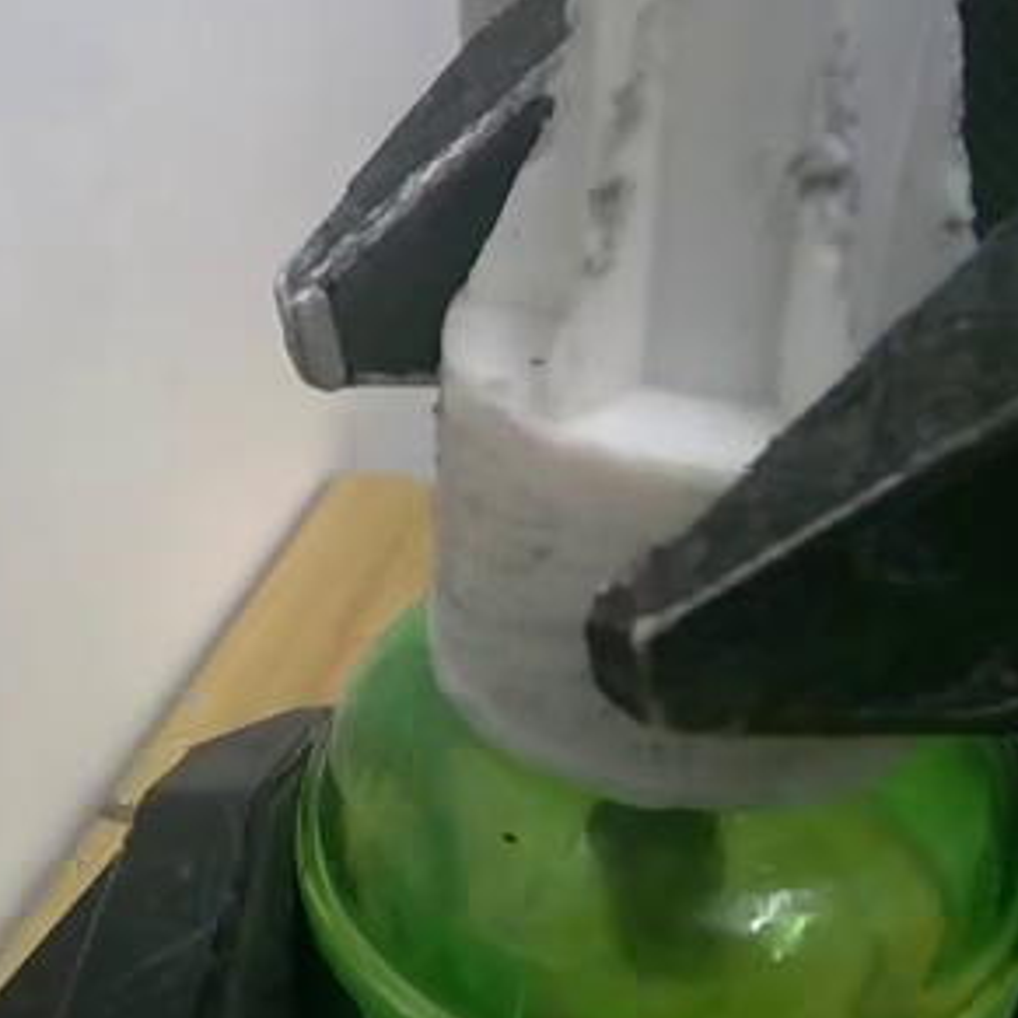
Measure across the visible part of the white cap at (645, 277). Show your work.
True span ~ 1.8 cm
Opposite edges: (483, 253), (898, 316)
Span in pixels = sqrt((898 - 483)**2 + (316 - 253)**2) = 420 px
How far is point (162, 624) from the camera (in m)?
0.463
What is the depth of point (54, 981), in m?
0.063
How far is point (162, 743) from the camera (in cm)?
43.6
